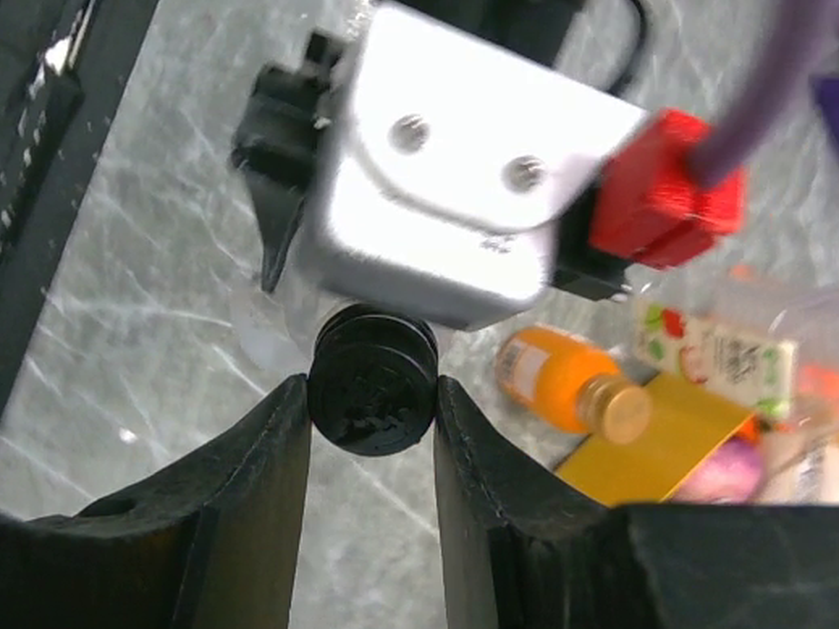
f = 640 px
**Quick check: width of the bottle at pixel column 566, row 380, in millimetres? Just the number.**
61

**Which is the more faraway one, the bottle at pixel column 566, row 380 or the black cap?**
bottle

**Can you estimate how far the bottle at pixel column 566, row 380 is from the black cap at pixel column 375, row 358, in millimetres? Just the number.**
309

